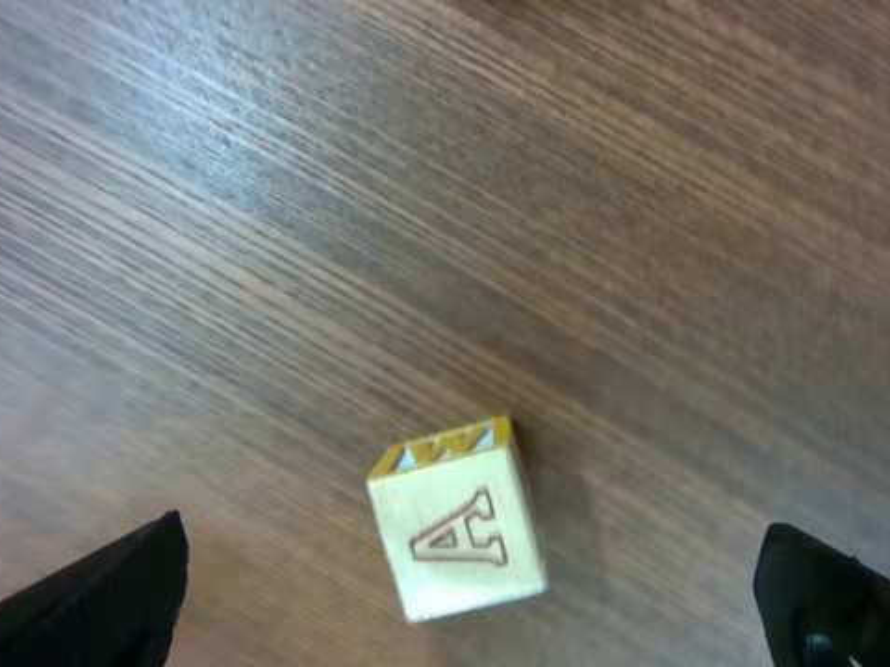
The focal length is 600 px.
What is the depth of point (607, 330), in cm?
14.1
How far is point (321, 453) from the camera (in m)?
0.15
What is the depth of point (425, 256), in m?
0.14
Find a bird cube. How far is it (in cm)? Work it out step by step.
Pixel: (449, 499)
Opposite edges: (383, 539), (527, 503)
Size in the image = sqrt((527 - 383)^2 + (539 - 503)^2) = 148 px
Real size: about 3.1 cm
Distance from the camera = focal length * real size / size in the image = 600 * 3.1 / 148 = 12.6 cm
